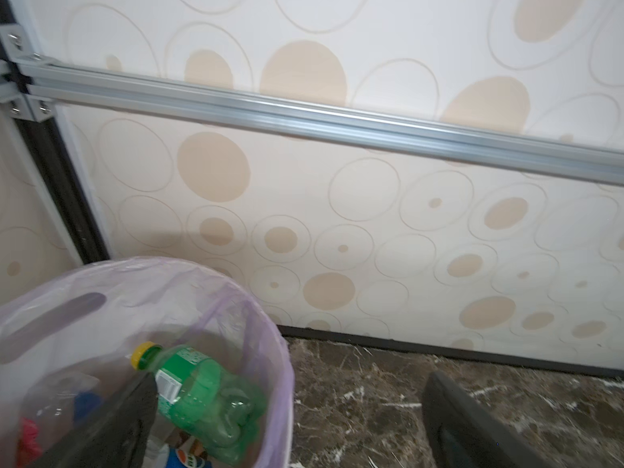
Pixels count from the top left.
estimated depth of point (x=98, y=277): 25 cm
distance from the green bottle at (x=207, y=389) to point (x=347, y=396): 35 cm
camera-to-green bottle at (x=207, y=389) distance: 23 cm
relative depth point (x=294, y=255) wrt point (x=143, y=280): 22 cm
